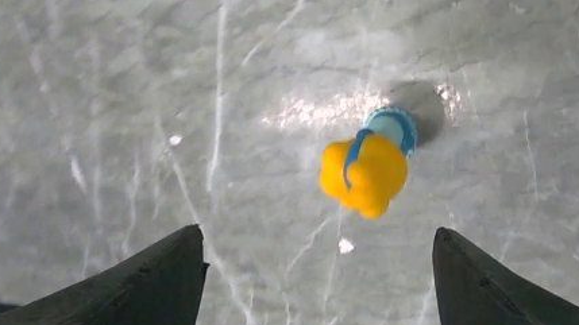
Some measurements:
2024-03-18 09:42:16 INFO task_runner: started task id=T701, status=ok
Tell me the along-axis distance from the gripper's tips to the toy near [366, 170].
39 mm
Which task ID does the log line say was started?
The log line says task T701 was started.
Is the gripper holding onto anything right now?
No, the gripper's fingers are apart with nothing between them.
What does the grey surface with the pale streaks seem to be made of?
It looks like polished marble or a marble-patterned material.
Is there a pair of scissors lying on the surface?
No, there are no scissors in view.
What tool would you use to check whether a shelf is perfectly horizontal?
A spirit level
